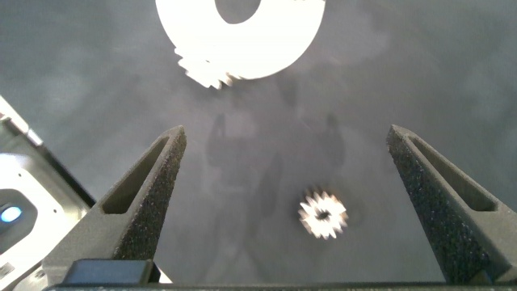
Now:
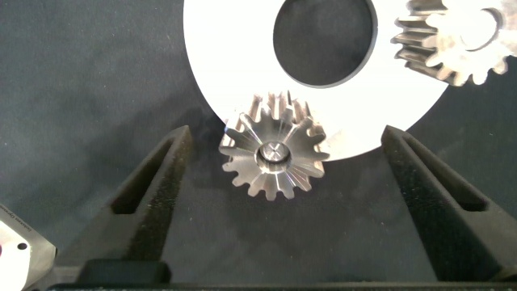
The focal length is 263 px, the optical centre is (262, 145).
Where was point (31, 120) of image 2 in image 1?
[74, 79]
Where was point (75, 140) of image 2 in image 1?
[100, 89]
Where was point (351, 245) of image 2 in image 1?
[298, 152]
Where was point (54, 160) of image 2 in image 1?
[86, 107]
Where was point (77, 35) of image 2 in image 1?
[105, 19]
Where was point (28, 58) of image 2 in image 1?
[77, 38]
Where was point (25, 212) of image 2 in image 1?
[64, 155]
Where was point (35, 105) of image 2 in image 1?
[77, 68]
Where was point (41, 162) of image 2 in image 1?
[78, 110]
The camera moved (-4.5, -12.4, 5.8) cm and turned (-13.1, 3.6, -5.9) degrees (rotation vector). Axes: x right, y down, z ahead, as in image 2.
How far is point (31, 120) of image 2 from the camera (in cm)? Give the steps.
Same point in image 1: (74, 79)
Lens distortion: small
Corrected for the turn = (74, 79) rotated by (13.1, -3.6, 5.9) degrees = (39, -20)
Shift in y = -20 − 120 = -140 px
Pixels from centre = -20 − 145 = -165 px
Depth = (focal length × move down − pixels from centre × move ahead) / shift = (263 × (-12.4) − (-165) × 5.8) / (-140) = (-3261.2 − (-957)) / (-140) = -2304.2 / (-140) = 16.5 cm
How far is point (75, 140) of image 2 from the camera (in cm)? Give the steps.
Same point in image 1: (100, 89)
Lens distortion: small
Corrected for the turn = (100, 89) rotated by (13.1, -3.6, 5.9) degrees = (71, -3)
Shift in y = -3 − 140 = -143 px
Pixels from centre = -3 − 145 = -148 px
Depth = (focal length × move down − pixels from centre × move ahead) / shift = (263 × (-12.4) − (-148) × 5.8) / (-143) = (-3261.2 − (-858.4)) / (-143) = -2402.8 / (-143) = 16.8 cm
